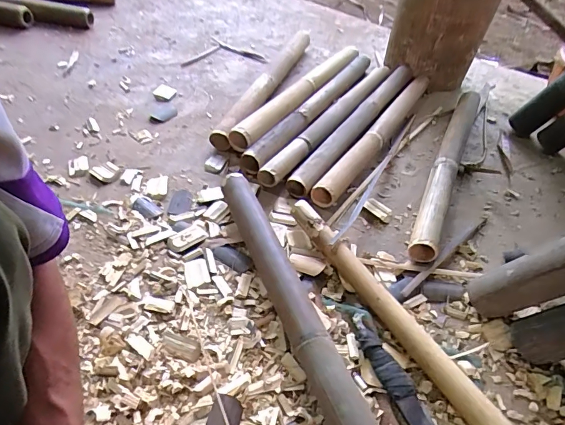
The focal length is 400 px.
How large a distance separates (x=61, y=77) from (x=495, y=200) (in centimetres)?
110.0

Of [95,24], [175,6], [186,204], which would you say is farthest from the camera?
[175,6]

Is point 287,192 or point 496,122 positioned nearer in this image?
point 287,192

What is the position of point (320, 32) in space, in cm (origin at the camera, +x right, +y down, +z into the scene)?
(13.1, -60.7, 137.7)

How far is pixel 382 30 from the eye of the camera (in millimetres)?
1477

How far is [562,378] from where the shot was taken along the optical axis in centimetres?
56.9

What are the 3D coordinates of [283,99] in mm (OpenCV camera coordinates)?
(2, -273, 981)

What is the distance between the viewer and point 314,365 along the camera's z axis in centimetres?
52.4

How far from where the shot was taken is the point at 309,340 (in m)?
0.54

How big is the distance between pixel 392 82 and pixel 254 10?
694mm

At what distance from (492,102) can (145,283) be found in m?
1.04

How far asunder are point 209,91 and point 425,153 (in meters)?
0.58

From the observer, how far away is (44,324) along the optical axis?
344 millimetres

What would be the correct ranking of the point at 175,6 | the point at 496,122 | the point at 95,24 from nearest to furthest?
1. the point at 496,122
2. the point at 95,24
3. the point at 175,6

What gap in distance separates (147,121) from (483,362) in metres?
0.85

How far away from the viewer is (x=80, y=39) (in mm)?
1223

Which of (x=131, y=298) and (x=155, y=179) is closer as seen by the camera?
(x=131, y=298)

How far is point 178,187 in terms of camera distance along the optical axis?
812 mm

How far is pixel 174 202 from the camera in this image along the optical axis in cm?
78.1

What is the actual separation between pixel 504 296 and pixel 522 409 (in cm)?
15.3

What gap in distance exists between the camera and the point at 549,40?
1.95m

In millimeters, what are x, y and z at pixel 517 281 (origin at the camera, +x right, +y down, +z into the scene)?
(338, 100, 574)

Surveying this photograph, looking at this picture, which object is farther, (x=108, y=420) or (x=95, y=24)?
(x=95, y=24)
